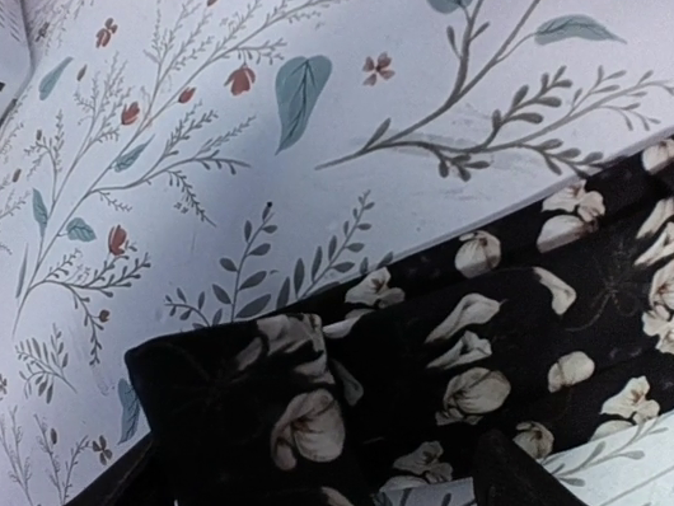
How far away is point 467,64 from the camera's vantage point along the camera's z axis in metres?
0.11

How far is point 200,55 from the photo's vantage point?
149 mm

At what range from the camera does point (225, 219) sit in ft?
0.45

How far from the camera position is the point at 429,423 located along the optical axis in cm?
10.3

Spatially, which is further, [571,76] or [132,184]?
[132,184]

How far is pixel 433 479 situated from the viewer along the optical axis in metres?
0.10

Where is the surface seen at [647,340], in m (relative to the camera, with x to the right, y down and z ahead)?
(0.074, 0.021, 0.084)

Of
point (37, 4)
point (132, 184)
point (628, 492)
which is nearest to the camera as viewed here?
point (628, 492)

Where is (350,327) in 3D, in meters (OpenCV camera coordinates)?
(0.003, 0.019, 0.109)

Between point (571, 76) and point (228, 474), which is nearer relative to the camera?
point (228, 474)

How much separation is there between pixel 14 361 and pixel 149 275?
0.382 ft

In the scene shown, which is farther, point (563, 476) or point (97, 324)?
point (97, 324)

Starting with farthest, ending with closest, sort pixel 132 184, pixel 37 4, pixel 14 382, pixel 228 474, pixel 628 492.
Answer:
pixel 37 4 > pixel 14 382 > pixel 132 184 > pixel 628 492 > pixel 228 474

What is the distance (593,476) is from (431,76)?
12.1cm

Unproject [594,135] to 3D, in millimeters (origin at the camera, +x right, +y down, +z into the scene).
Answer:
(70, -31, 100)

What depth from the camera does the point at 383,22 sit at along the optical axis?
124mm

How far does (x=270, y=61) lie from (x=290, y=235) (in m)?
0.06

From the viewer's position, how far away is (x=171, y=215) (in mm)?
145

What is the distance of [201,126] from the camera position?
0.14 meters

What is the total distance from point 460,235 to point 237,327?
0.06 m

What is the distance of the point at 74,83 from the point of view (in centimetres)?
18.0

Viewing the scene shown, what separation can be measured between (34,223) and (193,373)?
0.17 m

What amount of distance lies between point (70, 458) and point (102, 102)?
0.16 m
